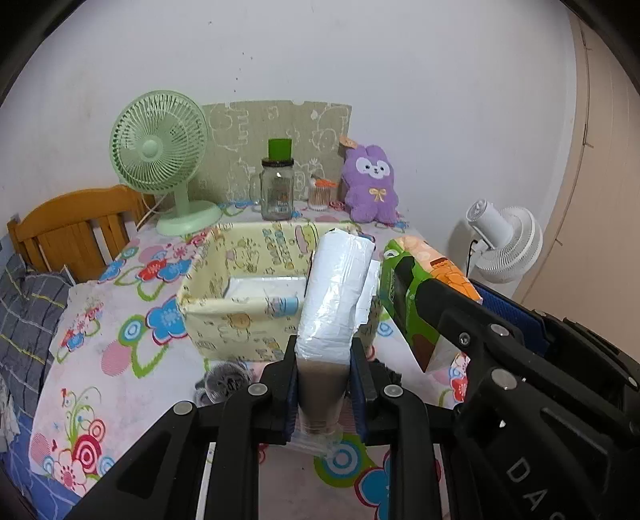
(1) I'd like the distance from the camera to the surface at (304, 482).
Solution: 16.5 cm
(2) Could you check if the surface at (429, 136) is closer to the camera than 44 cm? True or false?
Solution: false
(3) How far is it from the surface at (240, 325) over to the surface at (443, 265)?
Solution: 17.8 cm
(4) Guess how far the surface at (325, 97) is from the lens.
Solution: 50.6 cm
(5) How far is it from the surface at (325, 97) over to the surface at (429, 136)?
Solution: 32.6 cm
(6) What's the distance to the surface at (325, 81) from the camera position?
Solution: 47.9 cm
(7) Who is nearer to the camera, the surface at (483, 141) or the surface at (443, 265)?
Solution: the surface at (443, 265)
(8) What is the Euclidean distance between the surface at (483, 141) and the surface at (325, 81)?
Solution: 55.7 cm
